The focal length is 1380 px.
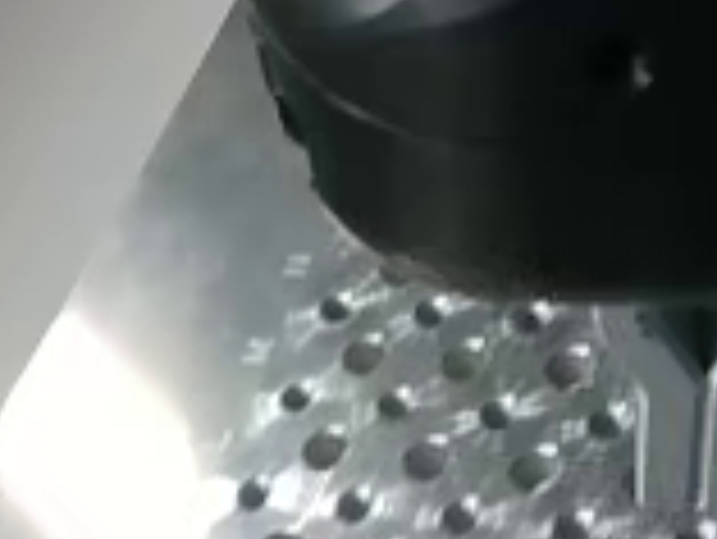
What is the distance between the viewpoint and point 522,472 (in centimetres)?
22.3

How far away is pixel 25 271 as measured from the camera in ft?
5.01

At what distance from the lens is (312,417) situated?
25.0 centimetres

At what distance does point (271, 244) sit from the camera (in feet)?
0.93

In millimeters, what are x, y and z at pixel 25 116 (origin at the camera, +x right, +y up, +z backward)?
(-376, 172, -1711)

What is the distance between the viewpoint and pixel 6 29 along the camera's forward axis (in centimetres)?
183.7

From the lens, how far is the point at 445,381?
0.794 feet

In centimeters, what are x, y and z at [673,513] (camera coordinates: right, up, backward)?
(4.8, -3.7, -20.6)

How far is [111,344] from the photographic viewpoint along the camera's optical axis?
28.3 cm

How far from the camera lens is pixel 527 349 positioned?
0.785 ft

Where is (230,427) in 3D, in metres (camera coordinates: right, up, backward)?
(-0.023, -0.029, -0.256)

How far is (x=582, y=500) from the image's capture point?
0.21 metres

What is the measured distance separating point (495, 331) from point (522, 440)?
2.5 cm

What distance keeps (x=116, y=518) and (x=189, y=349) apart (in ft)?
0.12

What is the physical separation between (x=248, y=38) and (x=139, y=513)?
12.3 centimetres

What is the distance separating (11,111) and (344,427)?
1546 mm
